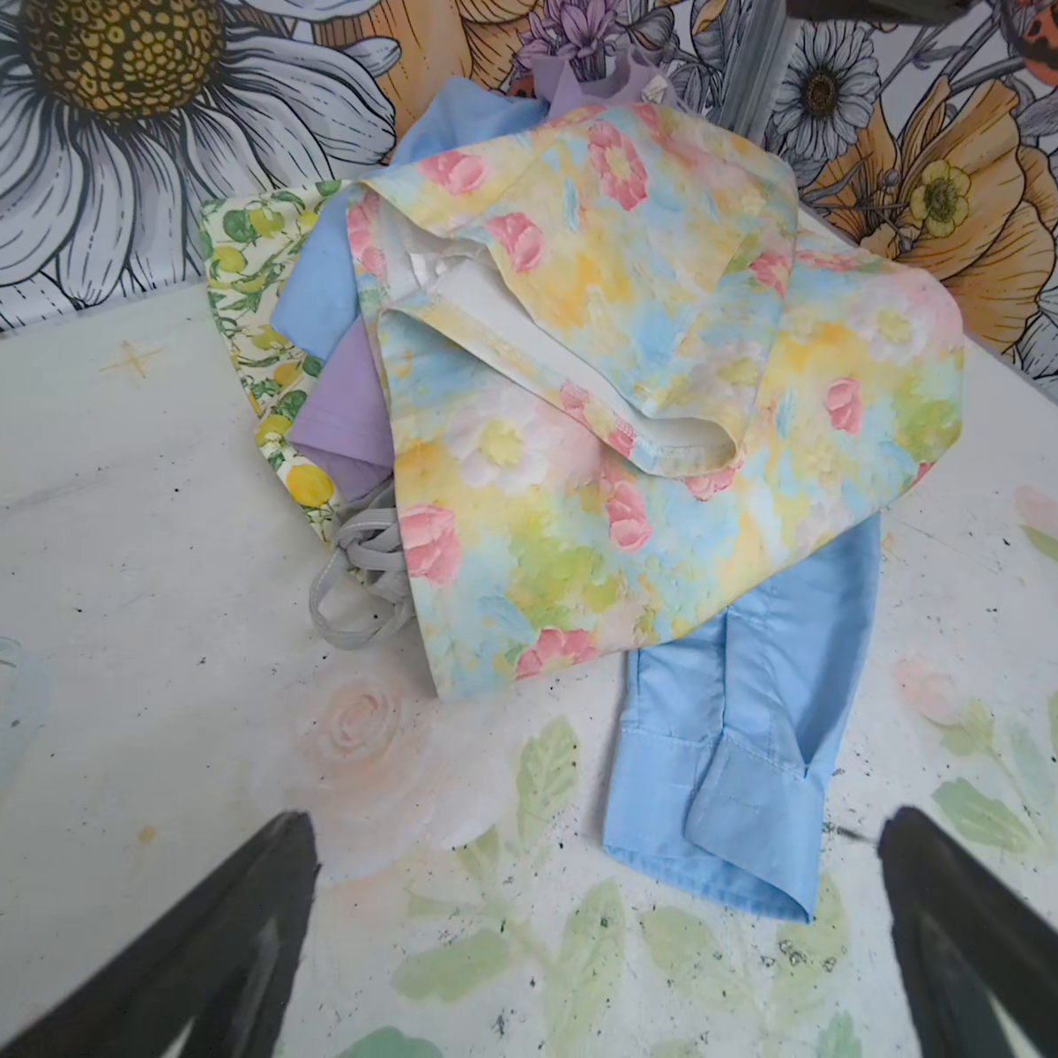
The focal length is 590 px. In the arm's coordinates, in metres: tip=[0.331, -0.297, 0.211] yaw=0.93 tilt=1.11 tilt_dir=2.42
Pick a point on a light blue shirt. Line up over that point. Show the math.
Light blue shirt: pixel (738, 733)
Going straight down, the gripper lands at: (525, 932)
Gap right in the image ≈ 0.099 m
Gap up in the image ≈ 0.076 m
Image right, in the arm's axes = (cos(yaw), sin(yaw)) = (cos(0.93), sin(0.93)) = (0.598, 0.802)
Image up, in the arm's axes = (-sin(yaw), cos(yaw)) = (-0.802, 0.598)
Move = gap right × image right + gap up × image up = 0.099 × (0.598, 0.802) + 0.076 × (-0.802, 0.598) = (-0.002, 0.125) m
Goal = tip + move = (0.331, -0.297) + (-0.002, 0.125) = (0.329, -0.172) m
Length of the move = √((-0.002)² + 0.125²) = 0.125 m
Lined up already (within 0.02 m)? 0.125 ≥ 0.02, so no
